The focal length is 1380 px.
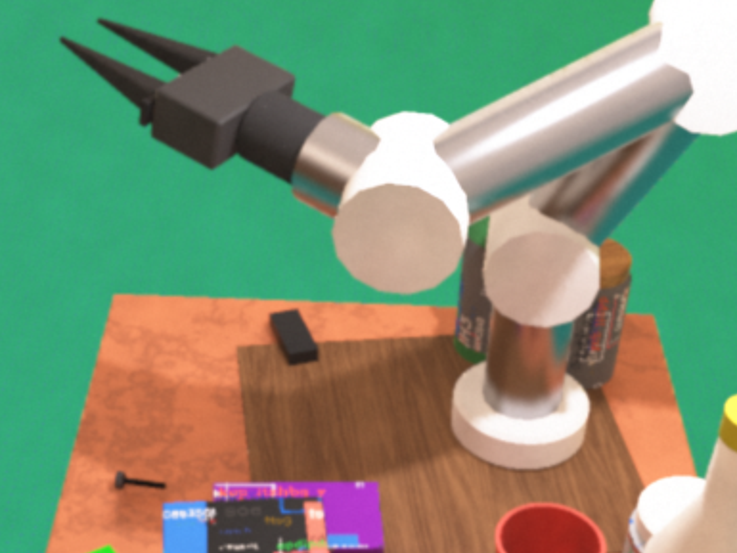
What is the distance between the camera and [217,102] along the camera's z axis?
3.040ft

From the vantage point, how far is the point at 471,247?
1170mm

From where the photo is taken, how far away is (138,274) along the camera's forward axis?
2.94 metres

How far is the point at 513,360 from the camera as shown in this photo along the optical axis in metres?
1.08

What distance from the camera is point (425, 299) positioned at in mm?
2911

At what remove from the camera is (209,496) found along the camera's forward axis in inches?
42.31

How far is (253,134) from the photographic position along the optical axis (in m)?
0.93

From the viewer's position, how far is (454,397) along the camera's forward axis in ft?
3.73

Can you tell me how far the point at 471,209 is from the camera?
0.90m
